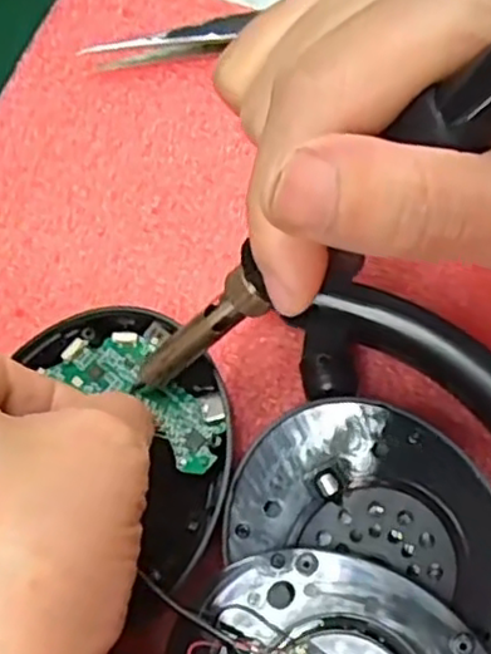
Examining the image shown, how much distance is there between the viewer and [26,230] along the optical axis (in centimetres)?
26.6

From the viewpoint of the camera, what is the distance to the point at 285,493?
8.20 inches

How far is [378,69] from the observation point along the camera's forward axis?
0.140m

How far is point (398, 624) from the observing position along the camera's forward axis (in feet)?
0.612

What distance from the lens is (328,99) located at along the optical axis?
142mm

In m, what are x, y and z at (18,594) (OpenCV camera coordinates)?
(-0.036, 0.043, 0.131)

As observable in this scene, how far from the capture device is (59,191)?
268mm

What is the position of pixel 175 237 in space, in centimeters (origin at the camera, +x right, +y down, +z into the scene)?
(-2.1, -2.8, 26.0)

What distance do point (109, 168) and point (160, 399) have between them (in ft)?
0.277

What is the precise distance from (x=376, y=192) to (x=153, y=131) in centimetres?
15.3

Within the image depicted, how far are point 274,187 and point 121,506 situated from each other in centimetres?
6.8

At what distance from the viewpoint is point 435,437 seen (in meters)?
0.206

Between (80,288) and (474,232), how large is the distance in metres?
0.151

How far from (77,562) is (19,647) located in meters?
0.018

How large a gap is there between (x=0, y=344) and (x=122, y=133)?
0.258 feet

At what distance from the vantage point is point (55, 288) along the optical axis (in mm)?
259

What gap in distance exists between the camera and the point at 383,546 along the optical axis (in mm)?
197

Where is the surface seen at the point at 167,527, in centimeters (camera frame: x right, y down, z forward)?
(-2.1, 5.6, 22.4)
